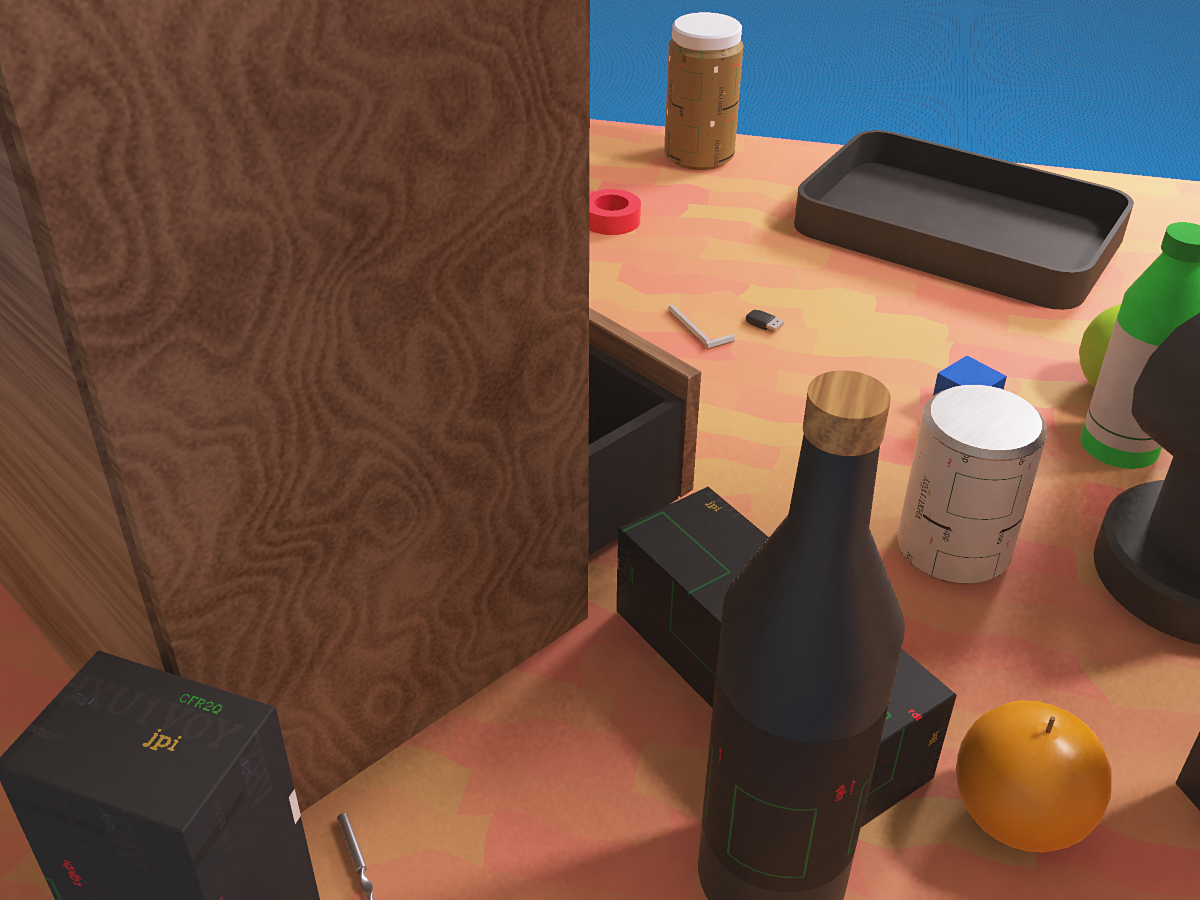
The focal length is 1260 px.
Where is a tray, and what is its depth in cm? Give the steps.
Pixel: (968, 214)
Endpoints: (806, 178), (1112, 255)
Apparent size = sqrt((1112 - 806)^2 + (255 - 178)^2) = 316 px
Real size ≈ 27.9 cm
Depth = focal length * real size / apparent size = 1260 * 27.9 / 316 = 111.2 cm
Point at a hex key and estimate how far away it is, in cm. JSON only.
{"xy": [698, 333], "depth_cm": 102.8}
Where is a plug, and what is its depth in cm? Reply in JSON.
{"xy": [764, 320], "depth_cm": 104.0}
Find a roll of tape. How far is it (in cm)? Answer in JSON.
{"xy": [614, 212], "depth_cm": 116.0}
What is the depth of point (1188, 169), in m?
3.033
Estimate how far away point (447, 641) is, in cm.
69.3
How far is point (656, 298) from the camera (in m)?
1.080
